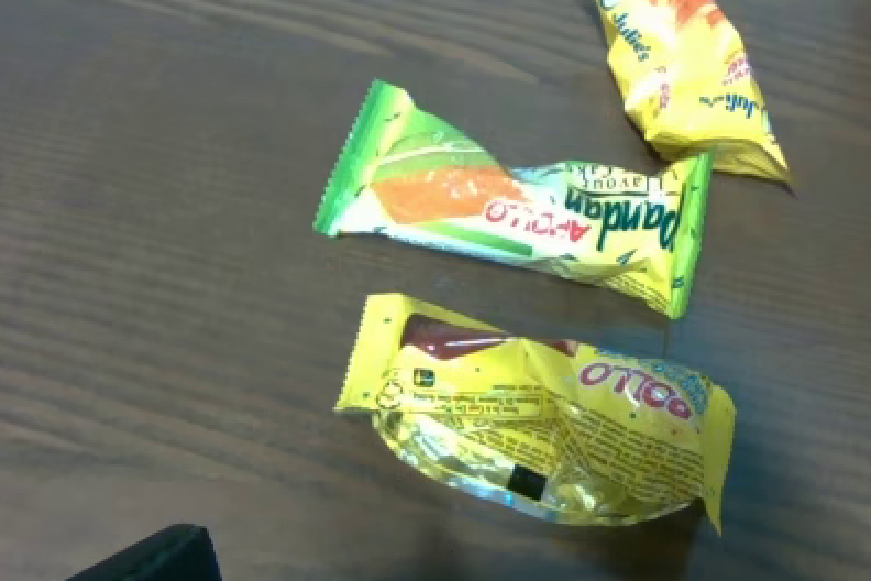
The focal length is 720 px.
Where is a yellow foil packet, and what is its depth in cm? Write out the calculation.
Position in the image: (575, 432)
Endpoints: (346, 376), (726, 470)
Apparent span = √((726 − 346)² + (470 − 376)²) = 391 px
Actual span ≈ 10.3 cm
Depth = focal length × actual span ÷ apparent span = 720 × 10.3 ÷ 391 = 19.0 cm
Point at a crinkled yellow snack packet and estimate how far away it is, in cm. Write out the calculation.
Position in the image: (693, 102)
Endpoints: (621, 92), (745, 47)
Apparent span = √((745 − 621)² + (92 − 47)²) = 132 px
Actual span ≈ 4.8 cm
Depth = focal length × actual span ÷ apparent span = 720 × 4.8 ÷ 132 = 26.2 cm
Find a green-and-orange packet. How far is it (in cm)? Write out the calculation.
Position in the image: (590, 223)
Endpoints: (341, 152), (700, 238)
Apparent span = √((700 − 341)² + (238 − 152)²) = 369 px
Actual span ≈ 12.0 cm
Depth = focal length × actual span ÷ apparent span = 720 × 12.0 ÷ 369 = 23.4 cm
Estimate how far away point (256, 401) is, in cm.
20.5
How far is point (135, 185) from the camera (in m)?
0.242
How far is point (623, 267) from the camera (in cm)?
22.5
